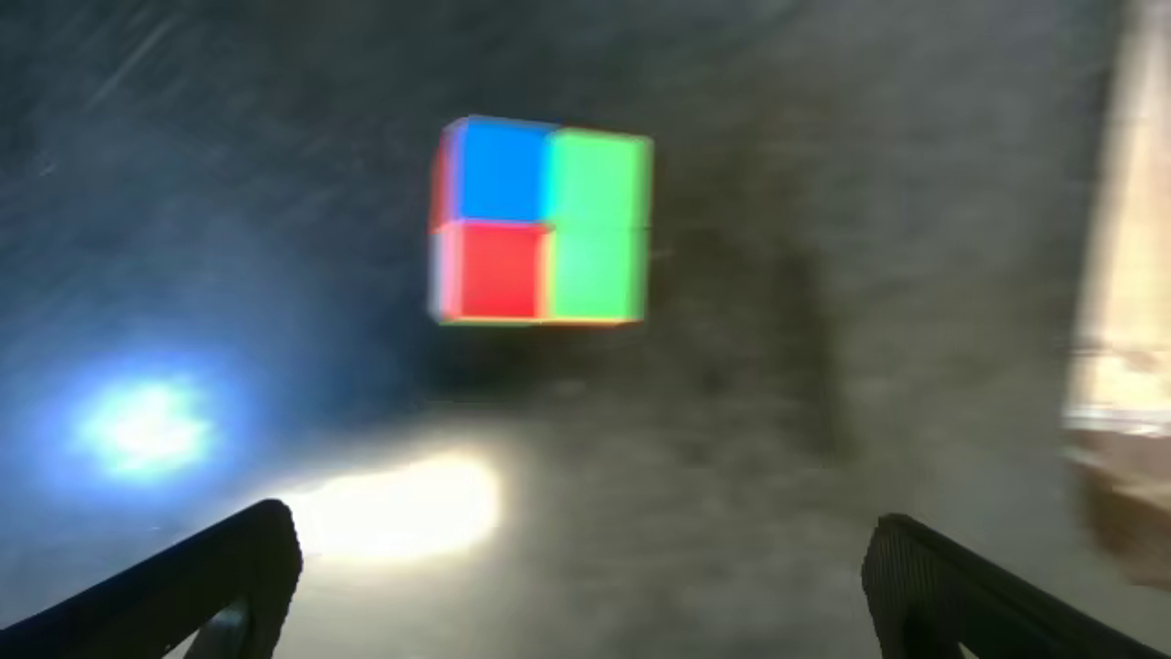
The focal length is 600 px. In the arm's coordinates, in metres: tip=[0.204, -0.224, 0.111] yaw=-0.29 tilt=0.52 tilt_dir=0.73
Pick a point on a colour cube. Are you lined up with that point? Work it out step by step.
Colour cube: at (542, 185)
Where the gripper would land: (495, 406)
Offset right in the image ≈ 0.005 m
Offset up in the image ≈ 0.065 m
Image right, in the arm's axes = (cos(yaw), sin(yaw)) = (cos(-0.29), sin(-0.29)) = (0.958, -0.286)
Image up, in the arm's axes = (-sin(yaw), cos(yaw)) = (0.286, 0.958)
Move = offset right · image right + offset up · image up = 0.005 · (0.958, -0.286) + 0.065 · (0.286, 0.958) = (0.023, 0.061) m
New position = tip + move = (0.204, -0.224) + (0.023, 0.061) = (0.227, -0.163) m
Distance to move = √(0.023² + 0.061²) = 0.065 m
Lined up (within 0.02 m)? 0.065 ≥ 0.02, so no
